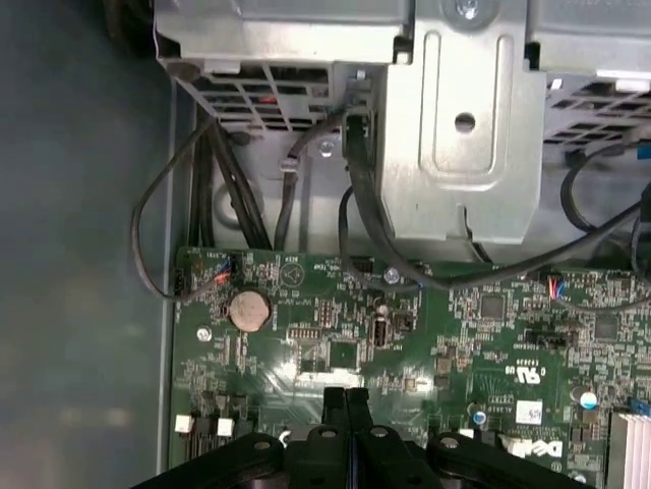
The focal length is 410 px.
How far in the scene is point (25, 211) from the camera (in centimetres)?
10.4

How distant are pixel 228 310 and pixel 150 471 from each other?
0.285 ft

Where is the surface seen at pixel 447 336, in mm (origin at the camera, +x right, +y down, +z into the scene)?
(63, 44, 205)

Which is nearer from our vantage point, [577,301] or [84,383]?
[84,383]

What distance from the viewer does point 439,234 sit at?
123mm

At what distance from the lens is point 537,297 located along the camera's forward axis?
0.666 ft

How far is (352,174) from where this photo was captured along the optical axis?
137mm

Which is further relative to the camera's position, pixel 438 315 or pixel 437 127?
pixel 438 315

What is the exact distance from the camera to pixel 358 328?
20.6 centimetres

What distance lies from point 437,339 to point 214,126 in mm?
156

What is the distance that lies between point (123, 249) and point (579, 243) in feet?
0.658

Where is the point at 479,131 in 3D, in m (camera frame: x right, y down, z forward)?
(0.047, -0.035, 0.121)

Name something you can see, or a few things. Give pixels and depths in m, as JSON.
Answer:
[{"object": "green motherboard", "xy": [458, 336], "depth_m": 0.205}, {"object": "grey metal drive cage", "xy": [458, 123], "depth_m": 0.123}, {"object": "round coin battery", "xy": [248, 312], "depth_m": 0.201}]

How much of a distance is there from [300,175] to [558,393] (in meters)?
0.175

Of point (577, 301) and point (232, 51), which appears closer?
point (232, 51)

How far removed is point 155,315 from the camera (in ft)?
0.631

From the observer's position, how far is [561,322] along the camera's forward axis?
0.665 ft

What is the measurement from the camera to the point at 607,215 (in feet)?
0.705
